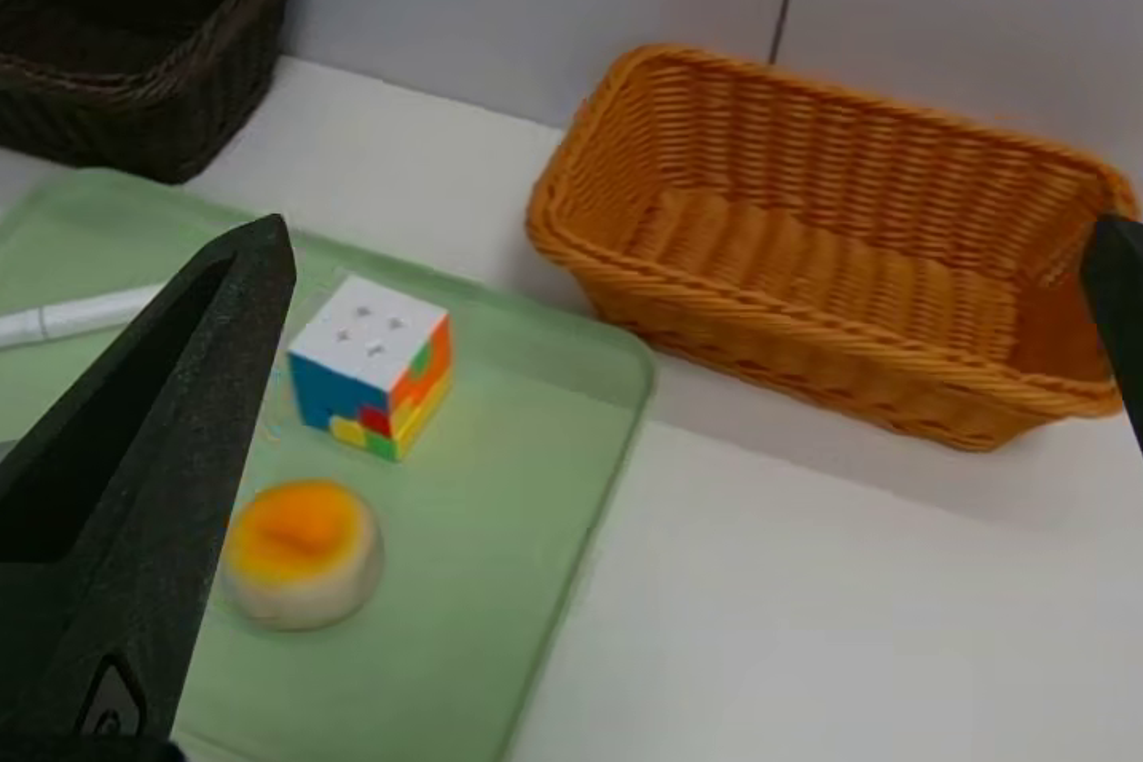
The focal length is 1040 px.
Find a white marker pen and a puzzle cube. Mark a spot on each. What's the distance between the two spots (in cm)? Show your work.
White marker pen: pixel (16, 330), depth: about 51.3 cm
Puzzle cube: pixel (370, 351), depth: about 46.7 cm
Offset in the image plane: about 18.7 cm
Depth offset = 51.3 - 46.7 = 4.6 cm
Distance = sqrt(offset in the image plane^2 + depth offset^2) = sqrt(18.7^2 + 4.6^2) = 19.3 cm
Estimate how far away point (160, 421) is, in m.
0.085
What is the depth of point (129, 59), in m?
0.684
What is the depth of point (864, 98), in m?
0.578
